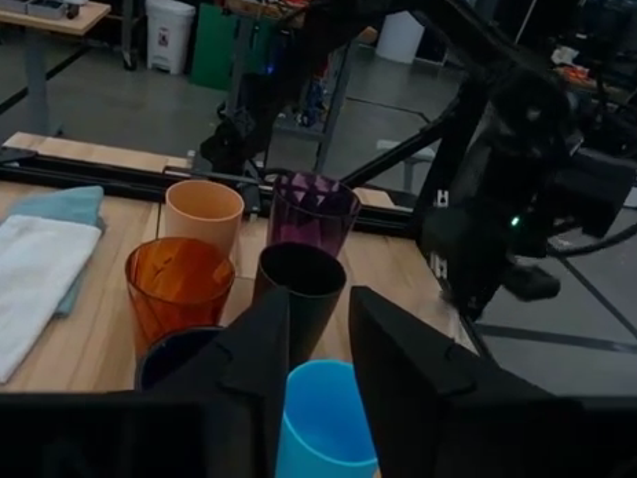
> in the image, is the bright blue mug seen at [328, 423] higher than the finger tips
no
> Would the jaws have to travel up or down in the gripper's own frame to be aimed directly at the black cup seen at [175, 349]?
down
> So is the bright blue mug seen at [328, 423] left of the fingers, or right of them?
right
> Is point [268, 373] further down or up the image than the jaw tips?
down
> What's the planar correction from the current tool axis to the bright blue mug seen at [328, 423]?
0.9 inches to the right / 8.4 inches down
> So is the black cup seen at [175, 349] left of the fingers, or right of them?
left
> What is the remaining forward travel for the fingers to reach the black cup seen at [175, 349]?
7.7 inches
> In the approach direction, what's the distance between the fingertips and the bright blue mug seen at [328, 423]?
7.6 inches
